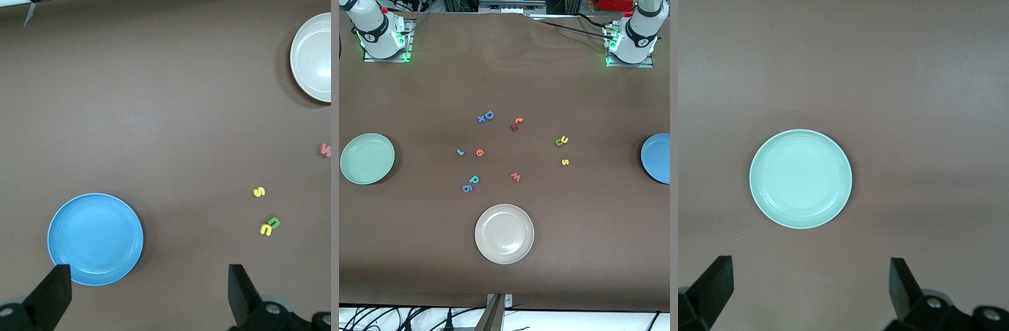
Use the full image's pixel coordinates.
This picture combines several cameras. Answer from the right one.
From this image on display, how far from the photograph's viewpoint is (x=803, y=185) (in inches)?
21.11

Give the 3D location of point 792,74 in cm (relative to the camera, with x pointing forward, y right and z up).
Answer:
(50.2, -9.6, 17.2)

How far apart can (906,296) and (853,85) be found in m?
0.45

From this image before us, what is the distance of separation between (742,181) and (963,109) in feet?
1.52

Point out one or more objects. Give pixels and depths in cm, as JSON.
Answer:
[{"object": "green plate", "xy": [800, 179], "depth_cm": 53.3}]

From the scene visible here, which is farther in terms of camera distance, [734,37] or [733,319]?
[733,319]

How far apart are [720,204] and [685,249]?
0.432ft

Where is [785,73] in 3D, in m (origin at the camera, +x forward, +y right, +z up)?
(0.501, -0.109, 0.175)

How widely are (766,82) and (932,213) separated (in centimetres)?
42.7

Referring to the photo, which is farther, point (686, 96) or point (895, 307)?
point (686, 96)

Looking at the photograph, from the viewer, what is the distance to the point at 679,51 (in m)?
0.48

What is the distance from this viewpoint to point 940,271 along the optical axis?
1.948 feet

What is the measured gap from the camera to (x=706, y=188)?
531mm

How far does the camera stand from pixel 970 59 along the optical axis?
20.38 inches

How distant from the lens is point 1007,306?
618 mm

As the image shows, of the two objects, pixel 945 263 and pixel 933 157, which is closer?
pixel 933 157

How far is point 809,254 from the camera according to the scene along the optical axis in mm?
569

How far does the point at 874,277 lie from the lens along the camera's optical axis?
0.59 metres
